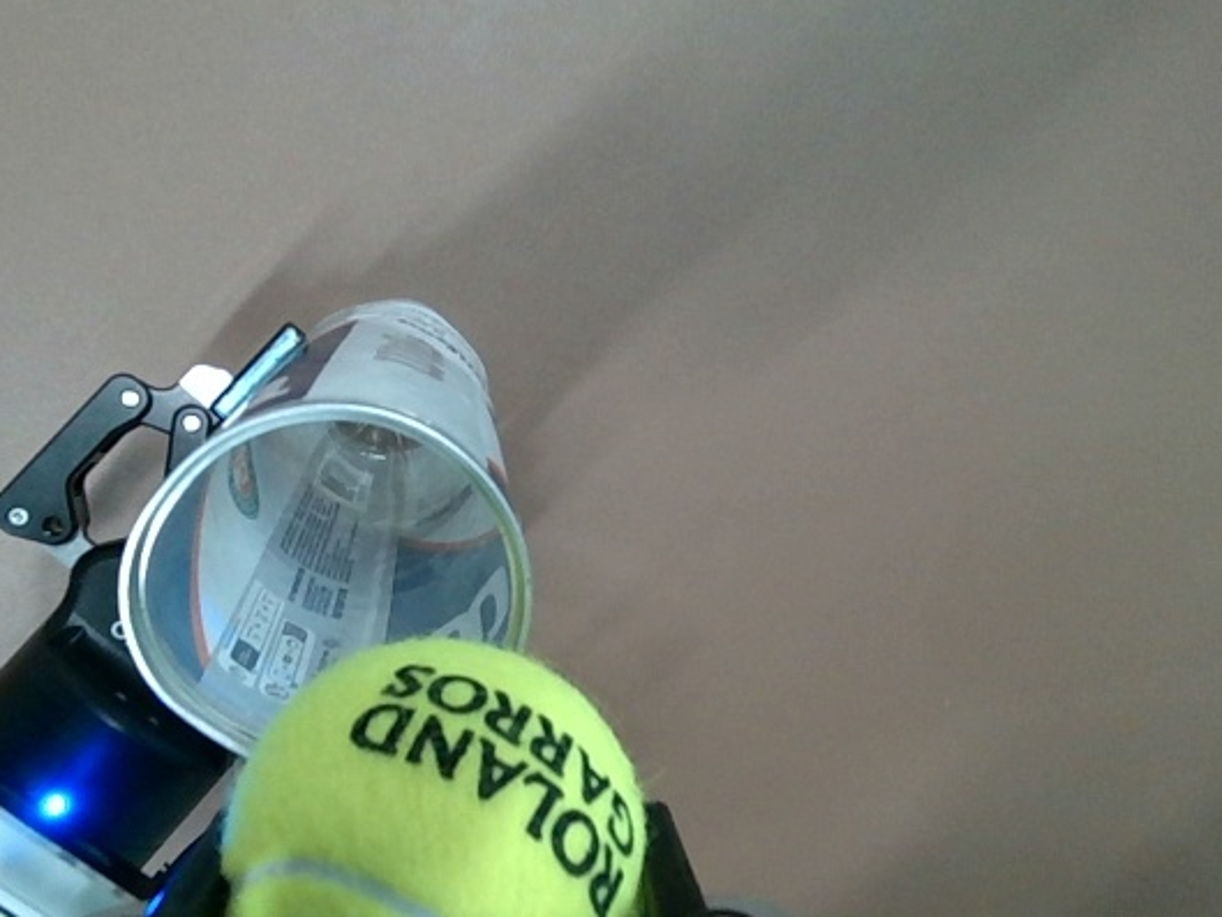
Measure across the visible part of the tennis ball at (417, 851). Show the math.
Physical size ≈ 6.2 cm
Edges: (222, 851), (643, 851)
Size in pixels = 643 - 222 = 421 px
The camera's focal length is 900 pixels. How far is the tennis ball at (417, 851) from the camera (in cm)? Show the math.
Distance from the camera = focal length · physical size / size in pixels = 900 · 6.2 / 421 = 13.3 cm
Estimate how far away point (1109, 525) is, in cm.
41.6
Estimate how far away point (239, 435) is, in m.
0.147
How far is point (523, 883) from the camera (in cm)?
12.1
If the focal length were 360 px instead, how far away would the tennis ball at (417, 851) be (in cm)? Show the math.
Distance from the camera = focal length · physical size / size in pixels = 360 · 6.2 / 421 = 5.3 cm
